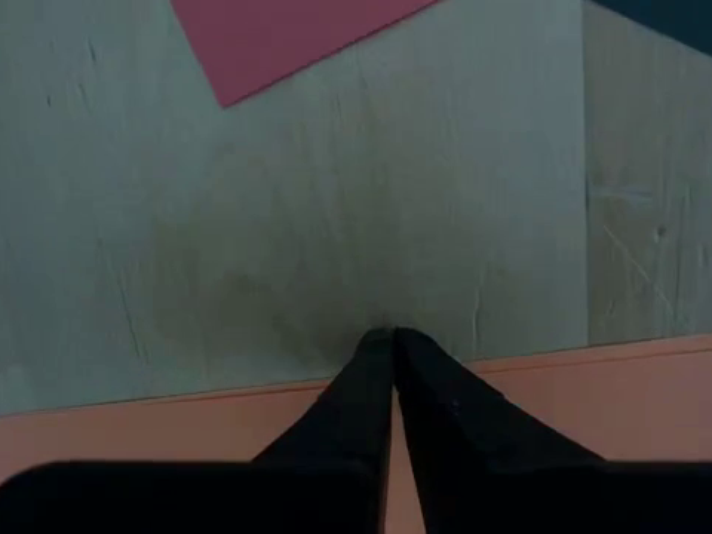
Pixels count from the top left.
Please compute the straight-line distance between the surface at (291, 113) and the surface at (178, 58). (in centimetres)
Somewhere around 2.3 centimetres.
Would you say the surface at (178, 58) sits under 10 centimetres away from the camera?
Yes.
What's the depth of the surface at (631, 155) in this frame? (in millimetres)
Roughly 90 millimetres.
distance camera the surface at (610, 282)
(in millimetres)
About 97 millimetres from the camera.
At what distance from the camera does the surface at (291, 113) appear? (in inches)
3.5 inches.
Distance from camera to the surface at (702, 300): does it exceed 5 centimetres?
Yes.
